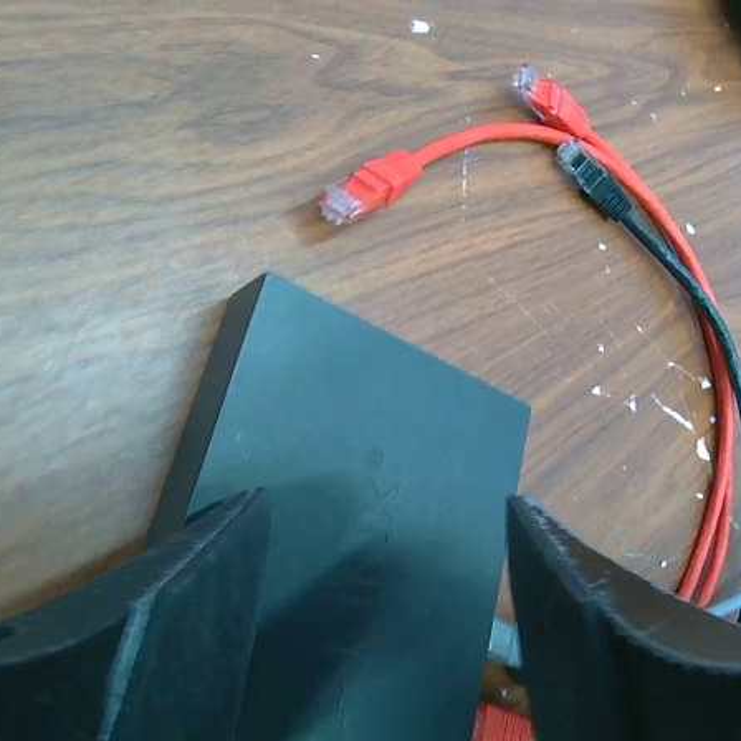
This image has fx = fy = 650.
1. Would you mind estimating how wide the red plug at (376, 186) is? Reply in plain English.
The red plug at (376, 186) is approximately 1.4 cm in width.
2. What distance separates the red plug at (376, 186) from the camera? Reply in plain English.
The z-distance from the camera to the red plug at (376, 186) is 20.4 cm.
